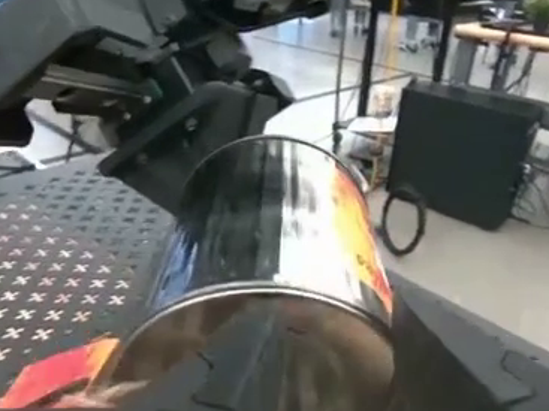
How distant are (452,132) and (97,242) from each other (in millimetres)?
2136

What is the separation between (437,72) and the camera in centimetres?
273.7

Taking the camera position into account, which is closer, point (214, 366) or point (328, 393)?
point (214, 366)

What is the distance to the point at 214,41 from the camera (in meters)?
0.201

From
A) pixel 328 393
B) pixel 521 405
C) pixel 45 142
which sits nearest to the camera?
pixel 521 405

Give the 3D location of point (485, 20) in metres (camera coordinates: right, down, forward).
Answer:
(1.100, -0.963, 2.505)

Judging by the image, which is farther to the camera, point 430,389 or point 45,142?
point 45,142

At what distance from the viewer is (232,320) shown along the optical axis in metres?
0.083

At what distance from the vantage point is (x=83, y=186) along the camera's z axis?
0.305 m

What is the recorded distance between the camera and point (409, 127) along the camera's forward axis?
2.284 meters

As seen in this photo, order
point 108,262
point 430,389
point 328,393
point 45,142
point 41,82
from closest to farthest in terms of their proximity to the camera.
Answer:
point 430,389 < point 328,393 < point 41,82 < point 108,262 < point 45,142

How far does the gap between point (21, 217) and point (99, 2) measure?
17.8cm

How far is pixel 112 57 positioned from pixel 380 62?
3.662 meters

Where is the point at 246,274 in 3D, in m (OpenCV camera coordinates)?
(-0.006, 0.014, 0.097)

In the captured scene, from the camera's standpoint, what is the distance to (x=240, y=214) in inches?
4.75

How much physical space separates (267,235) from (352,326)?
1.12 inches

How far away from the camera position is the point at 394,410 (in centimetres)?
10.3

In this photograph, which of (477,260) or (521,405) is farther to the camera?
(477,260)

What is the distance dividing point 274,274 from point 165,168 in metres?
0.107

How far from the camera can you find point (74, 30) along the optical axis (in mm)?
119

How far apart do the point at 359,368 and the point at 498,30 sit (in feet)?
8.631

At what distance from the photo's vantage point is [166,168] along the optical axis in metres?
0.191

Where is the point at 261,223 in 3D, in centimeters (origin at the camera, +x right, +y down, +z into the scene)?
(-0.3, 0.4, 11.5)
